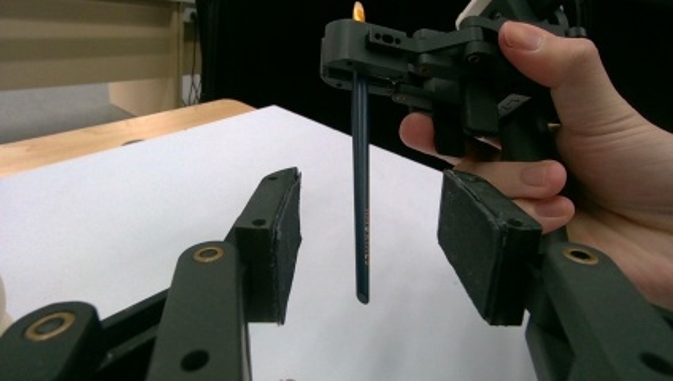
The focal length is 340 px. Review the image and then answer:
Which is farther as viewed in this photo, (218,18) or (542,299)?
(218,18)

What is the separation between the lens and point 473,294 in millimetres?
84

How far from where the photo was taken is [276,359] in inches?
8.29

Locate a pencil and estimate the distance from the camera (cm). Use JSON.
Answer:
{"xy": [361, 191], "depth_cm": 16.0}

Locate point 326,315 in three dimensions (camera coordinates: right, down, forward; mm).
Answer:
(-6, 91, 248)

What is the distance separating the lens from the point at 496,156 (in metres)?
0.194

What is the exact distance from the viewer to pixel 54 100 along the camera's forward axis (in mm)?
1904

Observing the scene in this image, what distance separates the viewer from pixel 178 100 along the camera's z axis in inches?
69.14

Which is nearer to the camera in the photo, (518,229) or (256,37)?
(518,229)

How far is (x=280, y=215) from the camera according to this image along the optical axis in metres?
0.082

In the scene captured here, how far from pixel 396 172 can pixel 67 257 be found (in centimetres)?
36.7

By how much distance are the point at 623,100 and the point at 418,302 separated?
7.58 inches

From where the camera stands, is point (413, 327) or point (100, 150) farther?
point (100, 150)

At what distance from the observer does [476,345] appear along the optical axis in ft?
0.832

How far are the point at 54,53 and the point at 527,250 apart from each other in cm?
168.2

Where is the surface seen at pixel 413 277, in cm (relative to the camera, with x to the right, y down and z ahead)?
(6.9, 7.7, 30.2)

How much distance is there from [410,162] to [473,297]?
43.8 centimetres

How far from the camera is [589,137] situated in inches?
6.10
